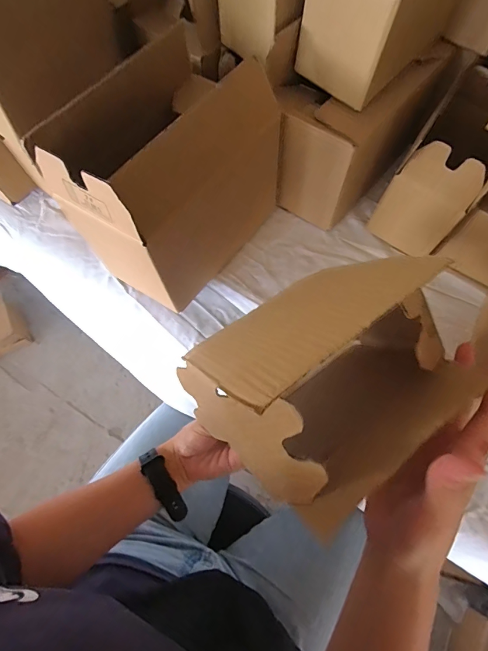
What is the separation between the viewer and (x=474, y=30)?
1.416ft

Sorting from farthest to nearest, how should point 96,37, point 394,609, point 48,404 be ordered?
point 48,404 → point 96,37 → point 394,609

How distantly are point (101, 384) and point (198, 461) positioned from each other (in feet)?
2.586

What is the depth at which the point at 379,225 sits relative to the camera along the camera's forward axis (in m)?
0.519

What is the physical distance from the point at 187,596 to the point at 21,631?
0.680ft

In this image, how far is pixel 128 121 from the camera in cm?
41.8

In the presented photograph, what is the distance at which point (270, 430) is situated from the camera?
0.742 ft

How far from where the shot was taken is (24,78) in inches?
15.11

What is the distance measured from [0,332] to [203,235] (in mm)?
948

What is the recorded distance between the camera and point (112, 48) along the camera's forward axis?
1.525ft

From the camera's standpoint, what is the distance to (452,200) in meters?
0.430

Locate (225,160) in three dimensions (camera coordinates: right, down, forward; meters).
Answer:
(-0.020, -0.175, 0.387)

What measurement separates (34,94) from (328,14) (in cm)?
32.9

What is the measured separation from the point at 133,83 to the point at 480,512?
0.620 m

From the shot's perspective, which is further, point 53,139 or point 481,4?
point 481,4

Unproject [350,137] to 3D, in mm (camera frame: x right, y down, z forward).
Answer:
(122, -215, 416)

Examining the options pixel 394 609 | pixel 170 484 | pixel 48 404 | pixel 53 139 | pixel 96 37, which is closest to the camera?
pixel 394 609

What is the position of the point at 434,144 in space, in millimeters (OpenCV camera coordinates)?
(216, -206, 413)

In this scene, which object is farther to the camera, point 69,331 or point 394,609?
point 69,331

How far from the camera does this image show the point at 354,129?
41.8cm

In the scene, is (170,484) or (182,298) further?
(182,298)

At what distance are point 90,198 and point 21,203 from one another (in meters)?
0.334

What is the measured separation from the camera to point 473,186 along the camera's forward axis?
413mm
